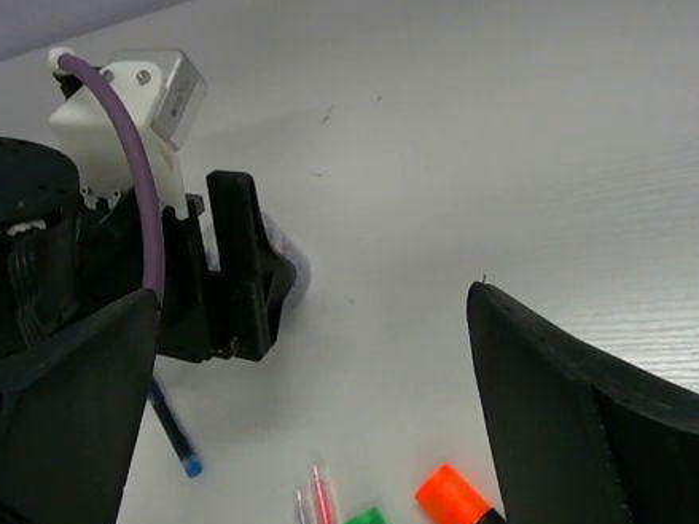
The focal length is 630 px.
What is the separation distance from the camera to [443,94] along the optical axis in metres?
0.457

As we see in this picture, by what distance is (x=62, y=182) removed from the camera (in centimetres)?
20.8

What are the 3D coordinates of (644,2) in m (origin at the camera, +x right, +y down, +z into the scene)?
(0.205, -0.180, 0.428)

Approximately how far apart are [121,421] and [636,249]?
318 millimetres

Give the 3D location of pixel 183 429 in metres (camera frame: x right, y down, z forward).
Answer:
(-0.109, 0.110, 0.419)

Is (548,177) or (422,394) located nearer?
(422,394)

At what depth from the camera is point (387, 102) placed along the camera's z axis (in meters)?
0.473

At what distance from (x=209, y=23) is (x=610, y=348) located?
1.527 ft

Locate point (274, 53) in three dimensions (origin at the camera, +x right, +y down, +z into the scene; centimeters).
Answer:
(-6.6, -18.4, 54.2)

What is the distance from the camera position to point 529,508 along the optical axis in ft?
0.360

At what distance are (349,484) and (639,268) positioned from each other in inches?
8.05

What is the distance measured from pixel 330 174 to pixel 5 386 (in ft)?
1.269

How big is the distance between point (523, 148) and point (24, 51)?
23.17 inches

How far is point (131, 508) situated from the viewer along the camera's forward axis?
409 millimetres

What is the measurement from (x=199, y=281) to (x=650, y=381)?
0.777 ft

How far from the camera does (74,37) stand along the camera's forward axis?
67.2 cm

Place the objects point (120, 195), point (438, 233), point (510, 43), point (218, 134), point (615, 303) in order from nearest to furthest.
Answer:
1. point (120, 195)
2. point (615, 303)
3. point (438, 233)
4. point (510, 43)
5. point (218, 134)

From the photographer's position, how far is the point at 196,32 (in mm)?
596

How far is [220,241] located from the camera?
1.014 feet

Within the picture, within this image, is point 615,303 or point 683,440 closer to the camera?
point 683,440

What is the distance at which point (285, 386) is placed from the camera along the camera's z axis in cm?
40.5

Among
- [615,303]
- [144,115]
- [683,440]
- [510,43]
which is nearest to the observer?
[683,440]

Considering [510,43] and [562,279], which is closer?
[562,279]
